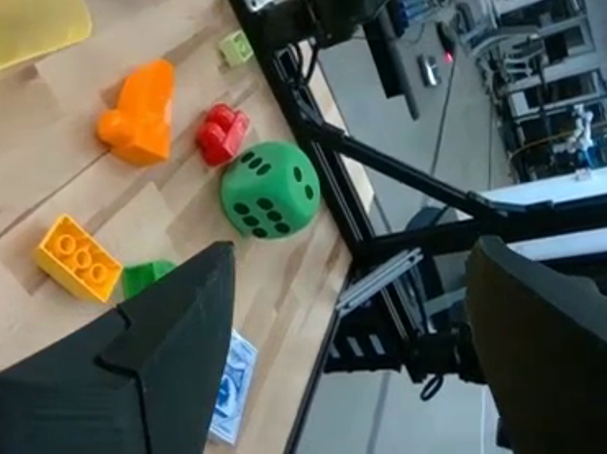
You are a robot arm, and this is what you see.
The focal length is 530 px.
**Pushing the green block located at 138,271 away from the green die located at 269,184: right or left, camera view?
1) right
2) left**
2

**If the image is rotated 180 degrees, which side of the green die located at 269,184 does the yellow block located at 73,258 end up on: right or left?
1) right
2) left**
1

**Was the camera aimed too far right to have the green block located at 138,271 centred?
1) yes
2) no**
1

